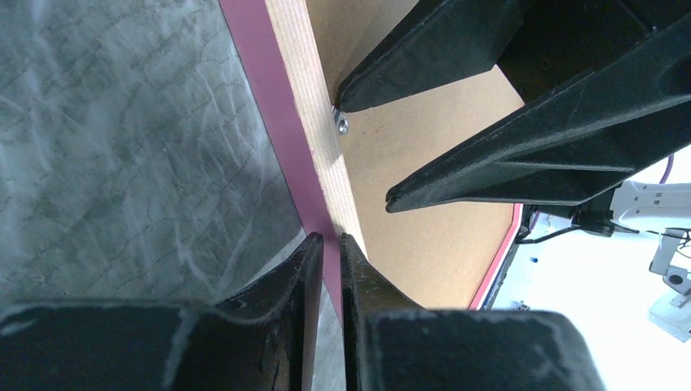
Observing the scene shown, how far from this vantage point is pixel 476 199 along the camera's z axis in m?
0.13

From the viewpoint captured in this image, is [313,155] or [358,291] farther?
[313,155]

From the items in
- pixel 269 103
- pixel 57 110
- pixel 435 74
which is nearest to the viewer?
pixel 57 110

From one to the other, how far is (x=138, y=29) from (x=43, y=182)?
1.72 inches

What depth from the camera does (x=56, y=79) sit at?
78 mm

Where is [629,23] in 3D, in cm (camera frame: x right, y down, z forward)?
(8.7, -5.3, 10.7)

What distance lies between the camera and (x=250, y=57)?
10.9cm

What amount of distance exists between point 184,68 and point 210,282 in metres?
0.07

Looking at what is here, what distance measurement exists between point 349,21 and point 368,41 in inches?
0.59

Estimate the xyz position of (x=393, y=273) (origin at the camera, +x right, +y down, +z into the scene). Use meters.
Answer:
(0.032, 0.049, 0.228)

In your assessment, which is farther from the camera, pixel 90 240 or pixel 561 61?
pixel 561 61

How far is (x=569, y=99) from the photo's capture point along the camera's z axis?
9.0 cm

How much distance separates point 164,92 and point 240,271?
7.0 cm

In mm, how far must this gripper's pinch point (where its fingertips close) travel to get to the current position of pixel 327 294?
50

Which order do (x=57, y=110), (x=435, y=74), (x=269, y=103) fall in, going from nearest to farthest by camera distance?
(x=57, y=110) → (x=269, y=103) → (x=435, y=74)

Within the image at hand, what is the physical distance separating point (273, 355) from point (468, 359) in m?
0.03

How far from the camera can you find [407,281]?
24.8 centimetres

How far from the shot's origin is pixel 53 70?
0.253ft

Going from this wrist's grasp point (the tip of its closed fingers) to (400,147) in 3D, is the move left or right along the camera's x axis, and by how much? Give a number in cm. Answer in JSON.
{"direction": "right", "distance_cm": 3.7}

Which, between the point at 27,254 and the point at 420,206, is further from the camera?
the point at 420,206

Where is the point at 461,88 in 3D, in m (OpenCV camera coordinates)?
(0.081, -0.076, 0.243)

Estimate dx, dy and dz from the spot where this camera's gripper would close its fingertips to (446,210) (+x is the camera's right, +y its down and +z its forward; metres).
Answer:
(0.086, -0.007, 0.129)

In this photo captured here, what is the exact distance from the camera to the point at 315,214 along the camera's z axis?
0.14m

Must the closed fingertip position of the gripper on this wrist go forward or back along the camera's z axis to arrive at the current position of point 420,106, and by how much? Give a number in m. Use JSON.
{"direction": "forward", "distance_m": 0.052}

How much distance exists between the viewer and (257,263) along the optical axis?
0.461ft

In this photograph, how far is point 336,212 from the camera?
0.460 feet

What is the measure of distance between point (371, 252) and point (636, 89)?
14.0cm
